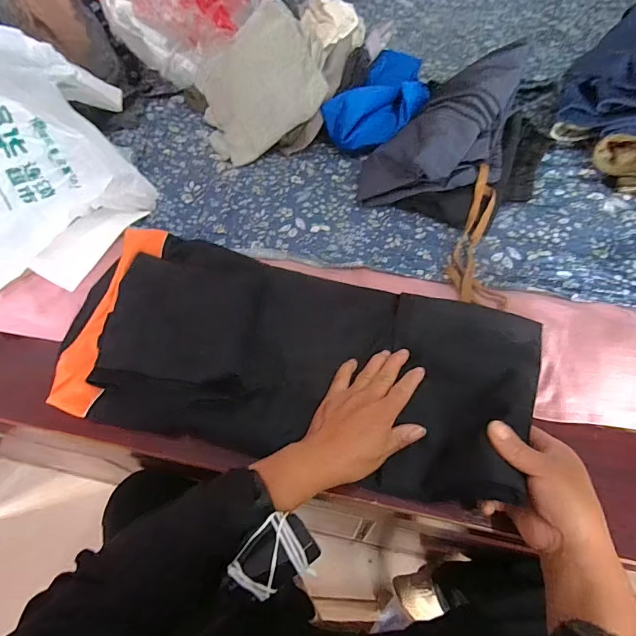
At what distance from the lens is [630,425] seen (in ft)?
1.281

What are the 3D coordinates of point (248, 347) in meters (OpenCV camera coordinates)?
(-0.074, 0.033, 0.426)

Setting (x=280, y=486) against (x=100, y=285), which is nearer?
(x=280, y=486)

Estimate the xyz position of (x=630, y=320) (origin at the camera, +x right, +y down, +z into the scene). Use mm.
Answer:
(340, 4, 435)

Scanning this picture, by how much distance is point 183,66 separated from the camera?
0.746m

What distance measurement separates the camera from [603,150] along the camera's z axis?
0.574 metres

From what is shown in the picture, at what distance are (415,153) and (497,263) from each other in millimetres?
172

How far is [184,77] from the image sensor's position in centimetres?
75.4

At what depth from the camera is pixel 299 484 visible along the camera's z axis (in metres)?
0.327

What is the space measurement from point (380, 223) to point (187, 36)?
508 mm

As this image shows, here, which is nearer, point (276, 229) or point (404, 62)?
point (276, 229)

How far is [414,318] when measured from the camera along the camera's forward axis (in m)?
0.452

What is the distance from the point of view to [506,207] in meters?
0.563

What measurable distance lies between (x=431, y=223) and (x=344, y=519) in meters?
0.745

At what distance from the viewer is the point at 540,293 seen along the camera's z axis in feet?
1.561

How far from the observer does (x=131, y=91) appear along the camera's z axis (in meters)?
0.744

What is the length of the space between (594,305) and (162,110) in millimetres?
749

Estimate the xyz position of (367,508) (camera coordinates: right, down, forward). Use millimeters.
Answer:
(123, 472, 959)

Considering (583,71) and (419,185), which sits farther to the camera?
(583,71)

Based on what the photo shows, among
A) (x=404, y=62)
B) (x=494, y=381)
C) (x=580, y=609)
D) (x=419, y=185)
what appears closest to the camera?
(x=580, y=609)

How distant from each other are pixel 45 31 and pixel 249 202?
421 millimetres

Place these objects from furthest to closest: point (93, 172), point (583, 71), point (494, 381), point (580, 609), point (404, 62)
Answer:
point (404, 62) > point (583, 71) > point (93, 172) > point (494, 381) > point (580, 609)

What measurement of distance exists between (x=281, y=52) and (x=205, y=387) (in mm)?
524
